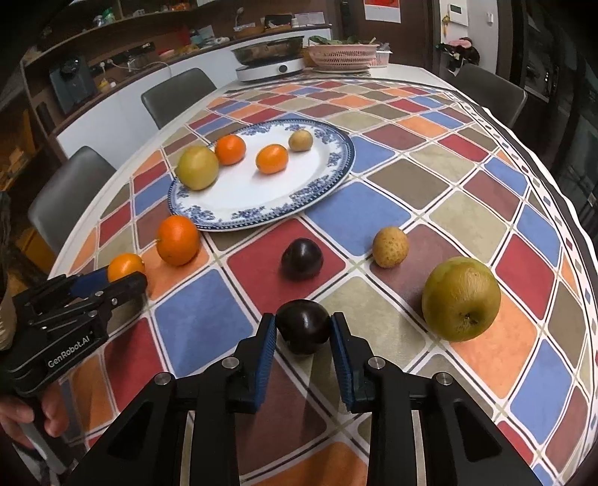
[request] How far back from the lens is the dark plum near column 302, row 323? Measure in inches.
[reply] 4.2
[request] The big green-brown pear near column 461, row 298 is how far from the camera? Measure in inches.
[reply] 3.6
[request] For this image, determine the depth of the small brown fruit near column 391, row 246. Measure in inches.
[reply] 5.5
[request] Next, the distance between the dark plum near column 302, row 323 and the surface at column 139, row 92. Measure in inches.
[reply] 53.1
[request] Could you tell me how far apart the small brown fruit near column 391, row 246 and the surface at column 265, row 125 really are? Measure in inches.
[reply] 10.6
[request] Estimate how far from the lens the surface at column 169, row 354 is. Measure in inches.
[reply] 5.3
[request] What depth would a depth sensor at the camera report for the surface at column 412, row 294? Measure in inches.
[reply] 5.5
